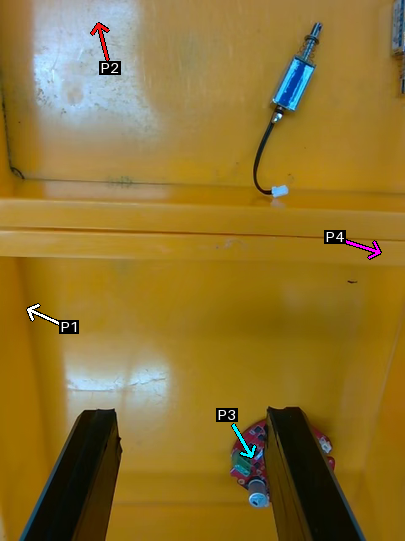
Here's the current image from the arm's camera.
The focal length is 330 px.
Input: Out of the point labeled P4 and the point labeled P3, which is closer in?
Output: It looks like the point labeled P4 is nearer.
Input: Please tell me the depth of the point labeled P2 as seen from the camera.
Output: The point labeled P2 sits about 203 mm away.
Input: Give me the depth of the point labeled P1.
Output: Close to 257 mm.
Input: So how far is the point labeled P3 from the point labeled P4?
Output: Straight line: 220 mm.
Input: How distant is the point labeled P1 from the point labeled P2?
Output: The distance is about 204 mm.
